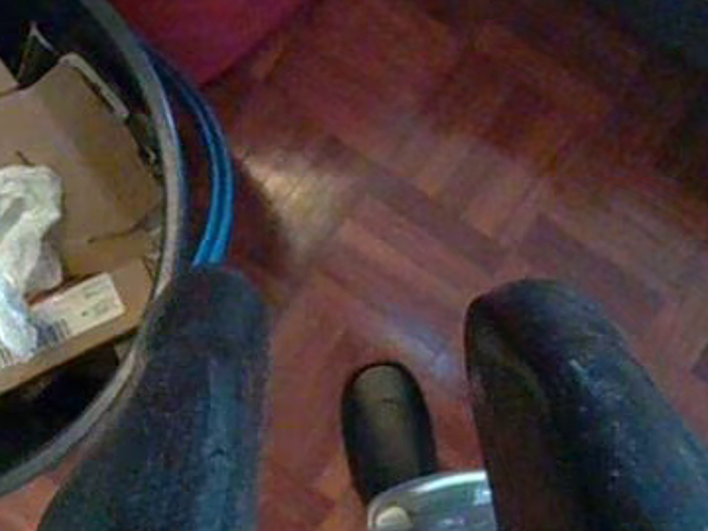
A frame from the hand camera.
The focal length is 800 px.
Point (547,423) is it farther from camera than point (118,209)? Return a boolean. False
Could you tell me how far apart point (207,484) and point (118,209) really are in inches? Answer in a sentence. The distance of point (207,484) from point (118,209) is about 17 inches.
How far away does point (581,321) sit from the point where this was shot in inches? Answer in a sentence. Relative to the camera, point (581,321) sits at a depth of 3 inches.
What's the distance to point (386,264) from the camera position in inches? Answer in a sentence. The camera is separated from point (386,264) by 26 inches.
Say the depth of point (337,8). [inches] Answer in a sentence. The depth of point (337,8) is 26 inches.
